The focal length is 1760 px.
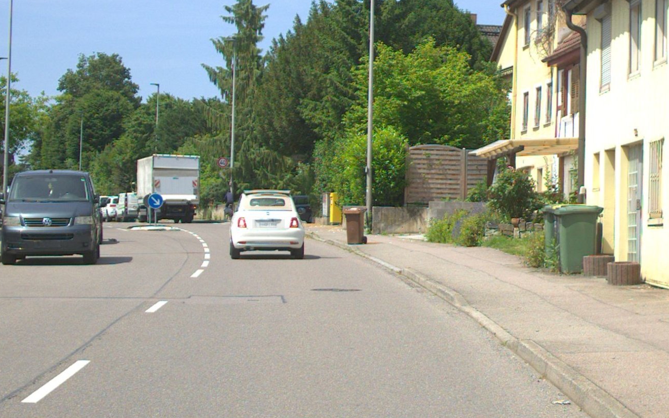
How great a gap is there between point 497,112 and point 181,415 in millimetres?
51093

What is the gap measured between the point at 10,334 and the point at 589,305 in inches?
284

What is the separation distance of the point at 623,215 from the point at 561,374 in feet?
47.8

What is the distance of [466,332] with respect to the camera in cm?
1855

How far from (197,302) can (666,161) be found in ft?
22.6

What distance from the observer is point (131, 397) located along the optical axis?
12.7m

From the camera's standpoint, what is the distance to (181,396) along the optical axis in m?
12.9

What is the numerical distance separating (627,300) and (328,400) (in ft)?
32.2

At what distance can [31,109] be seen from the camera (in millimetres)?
74153

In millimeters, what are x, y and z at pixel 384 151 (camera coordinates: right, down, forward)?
(1620, -1863, 57228)

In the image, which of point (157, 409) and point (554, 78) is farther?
point (554, 78)

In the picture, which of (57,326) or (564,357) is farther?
(57,326)

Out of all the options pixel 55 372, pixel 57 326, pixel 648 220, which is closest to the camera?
pixel 55 372

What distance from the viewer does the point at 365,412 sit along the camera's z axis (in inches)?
472

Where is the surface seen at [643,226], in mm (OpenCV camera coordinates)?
(4736, 259, 26898)

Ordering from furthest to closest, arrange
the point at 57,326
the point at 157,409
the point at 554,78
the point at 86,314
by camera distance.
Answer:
the point at 554,78, the point at 86,314, the point at 57,326, the point at 157,409

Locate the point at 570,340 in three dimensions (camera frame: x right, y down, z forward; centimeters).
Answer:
(219, 121, 1634)

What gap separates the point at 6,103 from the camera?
241 feet

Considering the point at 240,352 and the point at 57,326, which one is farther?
the point at 57,326

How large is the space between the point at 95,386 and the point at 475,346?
4753 millimetres

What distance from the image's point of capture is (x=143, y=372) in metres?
14.5

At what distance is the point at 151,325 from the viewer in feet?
63.6

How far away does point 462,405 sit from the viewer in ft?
40.8
